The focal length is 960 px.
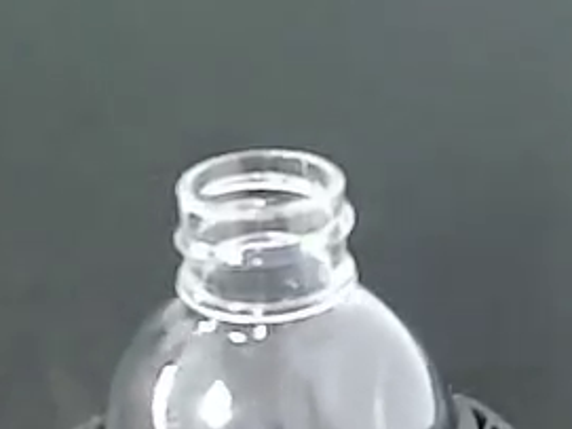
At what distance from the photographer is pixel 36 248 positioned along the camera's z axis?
0.926ft

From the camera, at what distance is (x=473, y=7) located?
35.7 centimetres

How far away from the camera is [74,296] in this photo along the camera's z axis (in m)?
0.272

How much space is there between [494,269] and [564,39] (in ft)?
0.355

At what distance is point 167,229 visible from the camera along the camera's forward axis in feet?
0.947

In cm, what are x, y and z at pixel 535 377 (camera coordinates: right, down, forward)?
(7.0, 4.5, 26.2)

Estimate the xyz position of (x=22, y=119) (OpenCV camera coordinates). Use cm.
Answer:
(-8.3, -2.9, 31.3)

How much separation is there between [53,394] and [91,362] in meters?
0.013

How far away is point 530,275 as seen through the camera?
28.4 cm

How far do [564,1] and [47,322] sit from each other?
22.2cm

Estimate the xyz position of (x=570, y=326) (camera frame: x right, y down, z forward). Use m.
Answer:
(0.083, 0.032, 0.273)

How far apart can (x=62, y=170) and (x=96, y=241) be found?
0.030 meters

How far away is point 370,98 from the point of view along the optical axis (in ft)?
1.070

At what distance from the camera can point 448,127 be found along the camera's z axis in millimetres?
320

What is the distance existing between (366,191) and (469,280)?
0.044 metres

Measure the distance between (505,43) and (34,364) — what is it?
19.8 centimetres

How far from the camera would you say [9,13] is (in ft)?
1.125

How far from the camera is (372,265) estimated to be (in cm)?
28.3
